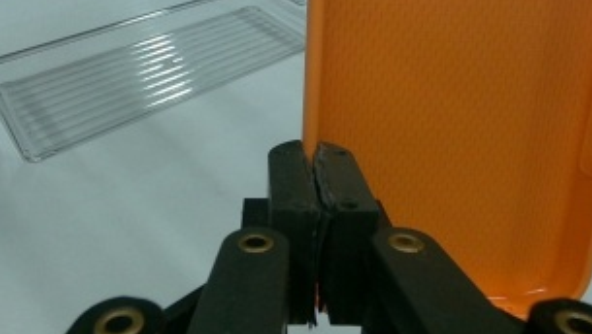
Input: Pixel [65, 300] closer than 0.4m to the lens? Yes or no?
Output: yes
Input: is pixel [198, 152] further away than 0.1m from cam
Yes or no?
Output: yes
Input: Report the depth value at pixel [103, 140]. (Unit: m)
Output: It's about 0.268m away.
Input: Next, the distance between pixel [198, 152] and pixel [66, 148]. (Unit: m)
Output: Around 0.084m.
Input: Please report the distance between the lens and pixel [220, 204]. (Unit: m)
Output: I'd estimate 0.243m.
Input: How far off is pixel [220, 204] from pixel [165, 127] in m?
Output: Close to 0.077m.
